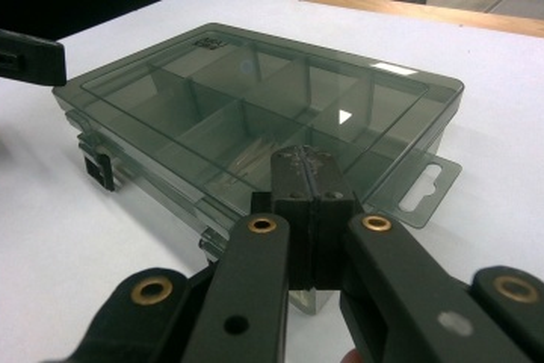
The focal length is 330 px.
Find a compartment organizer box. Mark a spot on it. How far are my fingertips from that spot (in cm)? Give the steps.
Where the fingertips would meet: at (302, 200), depth ≈ 11.2 cm
Compartment organizer box: at (183, 114), depth ≈ 21.6 cm
Forward = object depth − fingertip depth = 21.6 − 11.2 = 10.4 cm
Right of the fingertips ≈ -7.0 cm
Down from the fingertips ≈ -5.1 cm
Straight-line distance = √(forward² + right² + down²) = √(10.4² + (-7.0)² + (-5.1)²) = 13.5 cm
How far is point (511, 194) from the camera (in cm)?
17.0
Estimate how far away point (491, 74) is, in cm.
25.1
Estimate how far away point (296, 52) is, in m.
0.22
